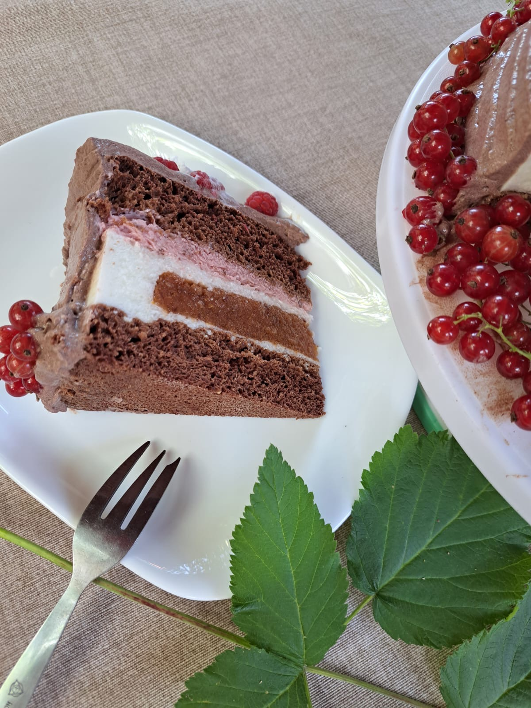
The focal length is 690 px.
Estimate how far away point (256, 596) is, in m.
0.22
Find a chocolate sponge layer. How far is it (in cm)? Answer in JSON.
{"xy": [186, 373], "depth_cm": 24.7}
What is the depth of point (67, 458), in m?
0.26
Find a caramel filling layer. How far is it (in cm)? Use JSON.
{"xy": [233, 313], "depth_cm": 26.1}
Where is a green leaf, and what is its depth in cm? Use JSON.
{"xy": [286, 568], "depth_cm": 21.6}
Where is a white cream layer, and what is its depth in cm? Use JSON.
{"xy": [141, 278], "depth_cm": 23.5}
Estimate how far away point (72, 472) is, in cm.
25.8
